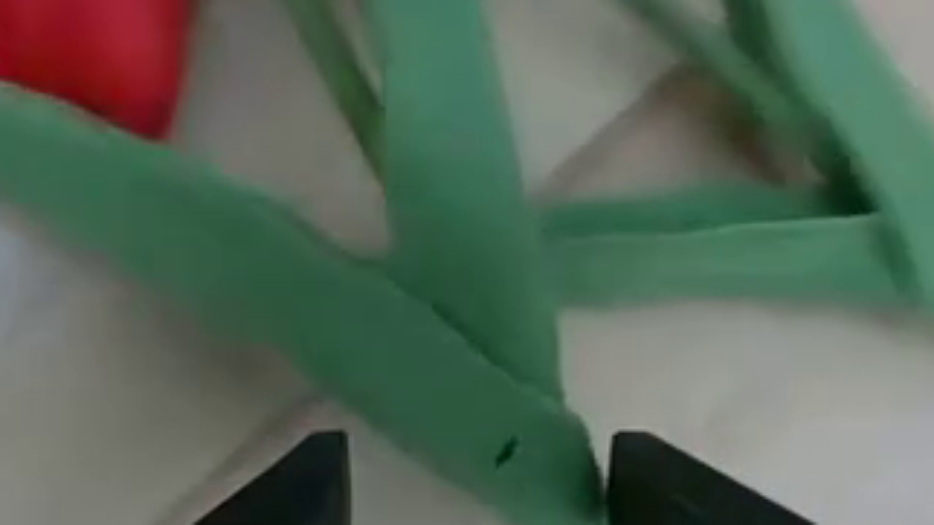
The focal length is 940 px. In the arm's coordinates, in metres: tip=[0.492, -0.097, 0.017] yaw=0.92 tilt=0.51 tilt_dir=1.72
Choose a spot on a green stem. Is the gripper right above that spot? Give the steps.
Green stem: at (546, 468)
Spot straight below the gripper: (481, 479)
Offset right in the picture ≈ 0.005 m
Offset up in the picture ≈ 0.001 m
Picture right, in the arm's axes = (cos(yaw), sin(yaw)) = (cos(0.92), sin(0.92)) = (0.606, 0.796)
Picture up, in the arm's axes = (-sin(yaw), cos(yaw)) = (-0.796, 0.606)
Move = offset right × picture right + offset up × picture up = 0.005 × (0.606, 0.796) + 0.001 × (-0.796, 0.606) = (0.002, 0.005) m
Target = tip + move = (0.492, -0.097) + (0.002, 0.005) = (0.494, -0.092) m
Length of the move = √(0.002² + 0.005²) = 0.005 m
Lined up (within 0.02 m)? 0.005 < 0.02, so yes
